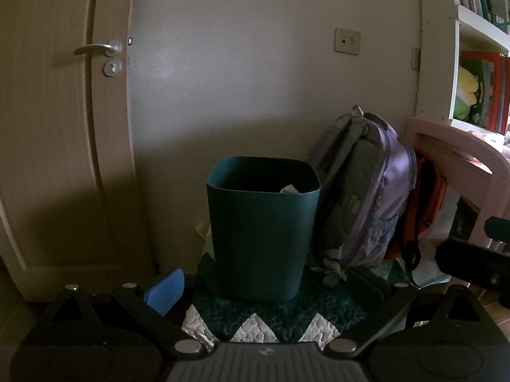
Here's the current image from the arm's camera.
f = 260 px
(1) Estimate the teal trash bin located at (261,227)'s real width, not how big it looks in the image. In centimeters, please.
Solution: 19.5 cm.
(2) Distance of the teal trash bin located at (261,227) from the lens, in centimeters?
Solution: 47.0 cm.
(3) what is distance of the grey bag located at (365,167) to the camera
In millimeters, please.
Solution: 580 mm.
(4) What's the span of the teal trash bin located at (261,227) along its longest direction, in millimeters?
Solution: 342 mm.
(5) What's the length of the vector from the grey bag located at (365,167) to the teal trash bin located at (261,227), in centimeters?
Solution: 29.2 cm.
